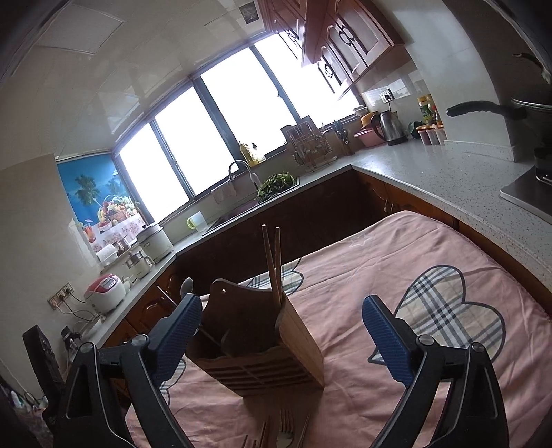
- The spot at (x=259, y=165) is how far from the camera?
- about 175 cm
- distance from the spot at (x=216, y=142) to the spot at (x=154, y=243)?
- about 113 cm
- How far into the scene is the spot at (x=388, y=99), counting from the camera?
- about 115 cm
- the spot at (x=312, y=195) vs the spot at (x=216, y=142), which is further away
- the spot at (x=216, y=142)
- Please report the distance between the lens and the spot at (x=177, y=273).
- about 146 cm
- From the spot at (x=388, y=99), how far is the spot at (x=259, y=165)?
- about 119 cm
- The spot at (x=292, y=146) — depth?
- about 151 cm
